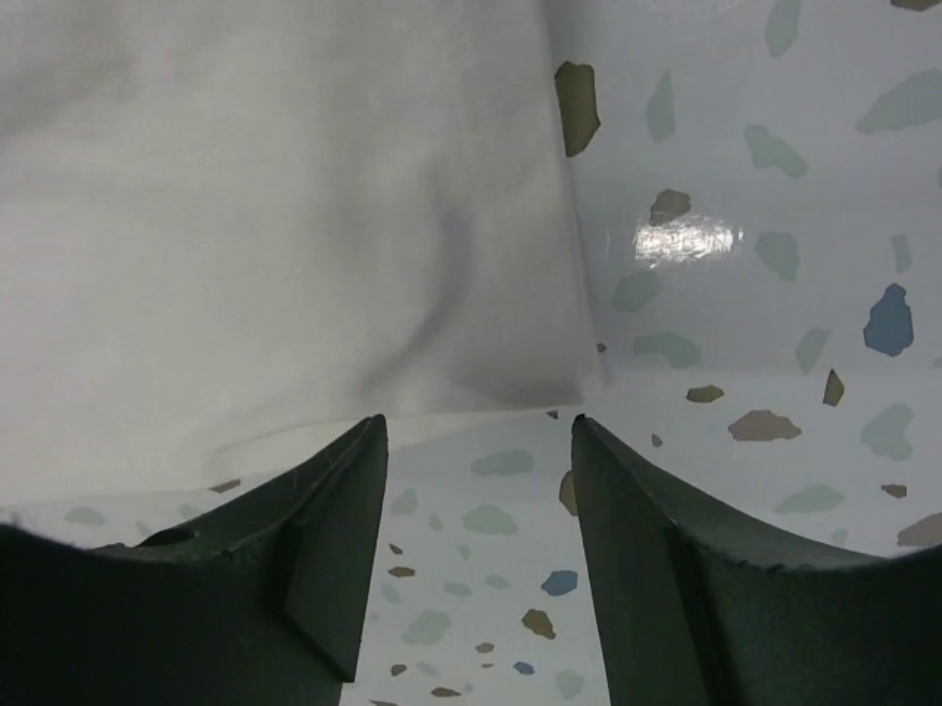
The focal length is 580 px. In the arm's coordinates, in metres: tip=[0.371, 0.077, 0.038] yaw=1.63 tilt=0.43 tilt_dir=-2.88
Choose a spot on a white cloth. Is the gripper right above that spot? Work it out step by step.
White cloth: at (286, 214)
Going straight down, the gripper lands at: (487, 378)
Error right in the picture ≈ -0.053 m
Error up in the picture ≈ 0.049 m
Picture right, in the arm's axes = (cos(yaw), sin(yaw)) = (cos(1.63), sin(1.63)) = (-0.059, 0.998)
Picture up, in the arm's axes = (-sin(yaw), cos(yaw)) = (-0.998, -0.059)
Move = error right × picture right + error up × picture up = -0.053 × (-0.059, 0.998) + 0.049 × (-0.998, -0.059) = (-0.046, -0.056) m
New position = tip + move = (0.371, 0.077) + (-0.046, -0.056) = (0.325, 0.021) m
Length of the move = √((-0.046)² + (-0.056)²) = 0.072 m
Lined up (within 0.02 m)? 0.072 ≥ 0.02, so no
